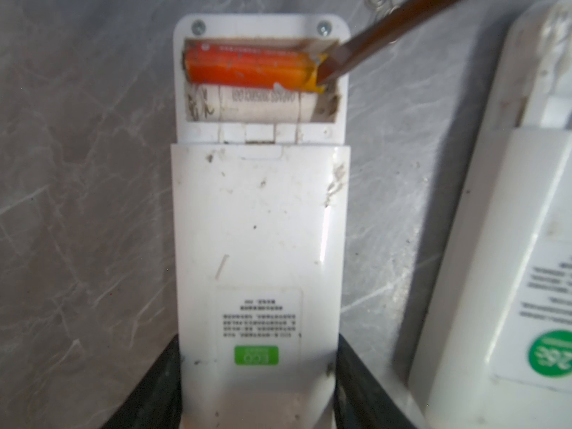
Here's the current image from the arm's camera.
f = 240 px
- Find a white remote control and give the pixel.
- (259, 222)
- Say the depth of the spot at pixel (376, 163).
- about 88 mm
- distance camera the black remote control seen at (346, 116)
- not visible
